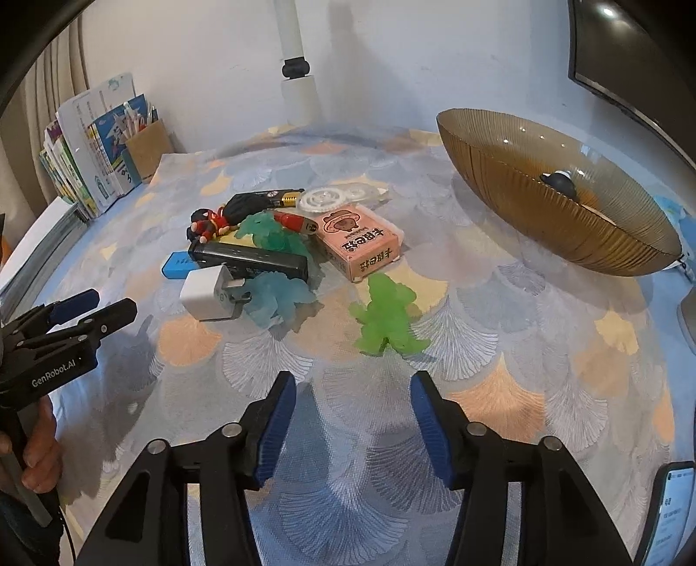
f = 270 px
(1) What is the depth value of the pink card box at (358, 242) in mm? Format: JSON
Solution: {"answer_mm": 165}
(2) Distance of the brown ribbed bowl at (561, 218) relative to the spot at (250, 260) in mm? Format: JSON
Solution: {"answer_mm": 184}
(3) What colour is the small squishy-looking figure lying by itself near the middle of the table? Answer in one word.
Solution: Green
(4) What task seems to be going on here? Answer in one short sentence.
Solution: Someone seems to be using hand-held grippers to pick up small items from a table, perhaps to move them into a bowl.
(5) Can you measure the white charger cube at (208, 293) to the pink card box at (358, 242) in mm? Format: JSON
Solution: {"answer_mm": 96}
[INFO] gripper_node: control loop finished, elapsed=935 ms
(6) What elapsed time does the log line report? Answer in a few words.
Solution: 935 ms
(7) Let me know the depth of the spot at (250, 260). Answer in mm. Format: JSON
Solution: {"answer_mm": 150}
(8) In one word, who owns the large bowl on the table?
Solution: Unknown
